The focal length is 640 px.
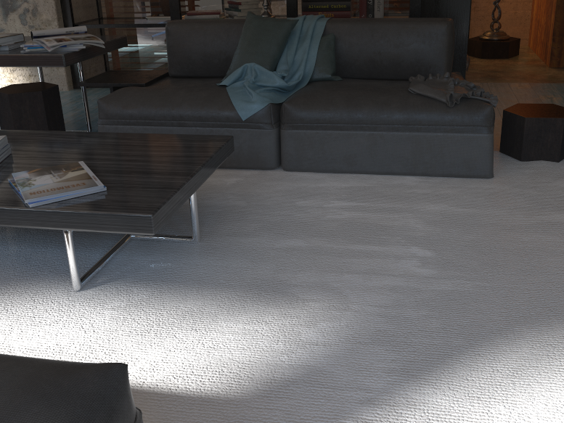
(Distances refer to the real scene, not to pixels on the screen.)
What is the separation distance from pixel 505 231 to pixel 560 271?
0.35 meters

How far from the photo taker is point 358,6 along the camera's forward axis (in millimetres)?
5362

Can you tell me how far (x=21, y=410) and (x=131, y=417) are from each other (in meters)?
0.21

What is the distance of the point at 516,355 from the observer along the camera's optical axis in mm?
1763

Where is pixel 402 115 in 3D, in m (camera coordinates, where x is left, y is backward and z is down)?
(-0.57, -3.05, -0.46)

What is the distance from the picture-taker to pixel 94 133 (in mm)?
2892

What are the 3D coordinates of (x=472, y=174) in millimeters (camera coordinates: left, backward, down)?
(-910, -3062, -177)

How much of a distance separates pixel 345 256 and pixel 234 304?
50 cm

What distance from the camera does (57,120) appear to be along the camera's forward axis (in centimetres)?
387

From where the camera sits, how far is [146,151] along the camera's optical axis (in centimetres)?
260

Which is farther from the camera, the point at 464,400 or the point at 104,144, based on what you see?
the point at 104,144

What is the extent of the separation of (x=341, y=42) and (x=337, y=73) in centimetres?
17

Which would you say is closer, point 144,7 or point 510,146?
point 510,146

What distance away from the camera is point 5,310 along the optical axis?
2.07 metres

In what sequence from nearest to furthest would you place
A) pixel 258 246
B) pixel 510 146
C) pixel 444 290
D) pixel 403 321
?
pixel 403 321, pixel 444 290, pixel 258 246, pixel 510 146

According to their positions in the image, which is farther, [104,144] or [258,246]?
[104,144]

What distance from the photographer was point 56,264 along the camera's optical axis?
7.74 ft

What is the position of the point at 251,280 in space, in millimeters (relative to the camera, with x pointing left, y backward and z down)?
(104, -2214, 236)

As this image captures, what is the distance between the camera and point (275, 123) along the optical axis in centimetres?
324

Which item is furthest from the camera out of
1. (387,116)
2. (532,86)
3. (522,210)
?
(532,86)

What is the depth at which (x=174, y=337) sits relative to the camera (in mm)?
1911

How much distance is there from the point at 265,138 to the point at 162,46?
9.94ft

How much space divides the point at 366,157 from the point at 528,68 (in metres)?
5.85
